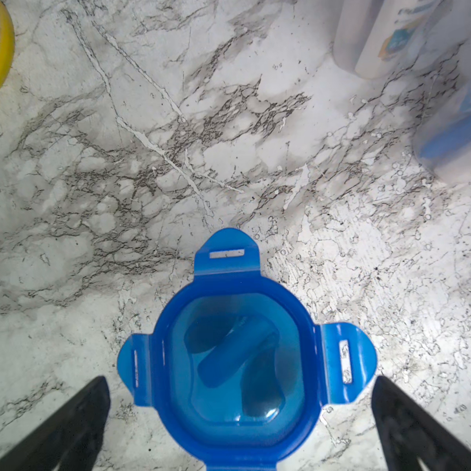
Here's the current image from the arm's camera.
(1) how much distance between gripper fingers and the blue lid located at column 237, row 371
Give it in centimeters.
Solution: Roughly 2.7 centimeters
